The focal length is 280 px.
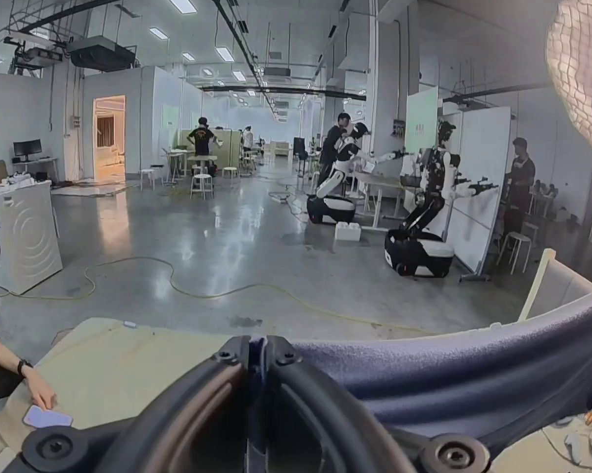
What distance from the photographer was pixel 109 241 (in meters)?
2.697

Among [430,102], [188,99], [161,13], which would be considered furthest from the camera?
[188,99]

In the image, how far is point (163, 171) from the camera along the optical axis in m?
5.822

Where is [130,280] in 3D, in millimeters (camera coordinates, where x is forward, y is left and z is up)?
(2017, 1365, -388)

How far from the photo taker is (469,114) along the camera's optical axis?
2.698m

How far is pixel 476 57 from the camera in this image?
519.4 centimetres

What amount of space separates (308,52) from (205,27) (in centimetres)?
280.9

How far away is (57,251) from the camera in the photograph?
1809 millimetres

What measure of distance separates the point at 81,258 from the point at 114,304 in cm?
100.9

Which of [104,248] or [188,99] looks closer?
[104,248]

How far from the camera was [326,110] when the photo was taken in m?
6.168

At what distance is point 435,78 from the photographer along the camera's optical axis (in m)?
5.492

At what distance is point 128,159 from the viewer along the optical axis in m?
5.688

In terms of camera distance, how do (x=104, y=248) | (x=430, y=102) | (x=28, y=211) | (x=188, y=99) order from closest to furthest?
(x=28, y=211)
(x=104, y=248)
(x=430, y=102)
(x=188, y=99)

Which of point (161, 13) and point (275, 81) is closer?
point (161, 13)

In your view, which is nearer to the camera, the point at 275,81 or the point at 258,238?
the point at 258,238

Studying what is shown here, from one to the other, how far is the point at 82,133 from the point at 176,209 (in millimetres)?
4156

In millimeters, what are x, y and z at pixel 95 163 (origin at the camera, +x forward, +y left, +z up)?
(5432, 4854, 1777)

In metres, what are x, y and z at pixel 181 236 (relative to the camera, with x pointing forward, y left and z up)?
(3.108, 1.358, -0.005)

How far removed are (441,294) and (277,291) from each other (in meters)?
1.482

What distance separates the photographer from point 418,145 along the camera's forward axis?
363.7 centimetres

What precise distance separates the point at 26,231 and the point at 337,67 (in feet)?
23.369

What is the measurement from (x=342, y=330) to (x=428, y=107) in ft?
10.269
